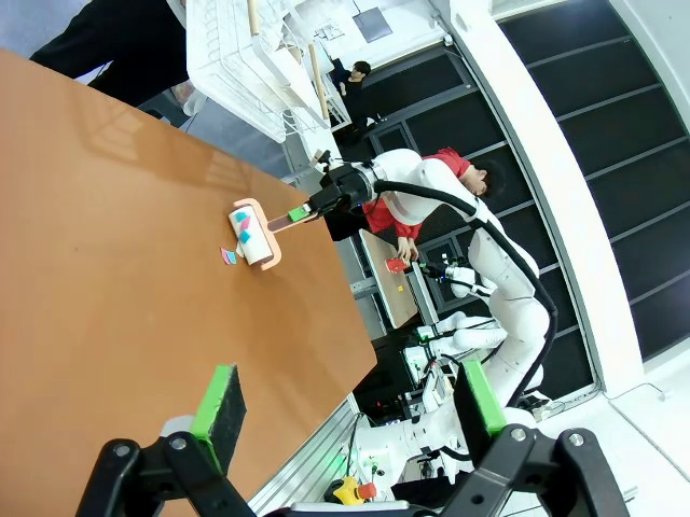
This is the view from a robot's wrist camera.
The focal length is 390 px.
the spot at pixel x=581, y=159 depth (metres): 3.0
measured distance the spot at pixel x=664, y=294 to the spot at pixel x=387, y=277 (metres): 2.8
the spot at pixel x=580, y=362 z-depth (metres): 3.1
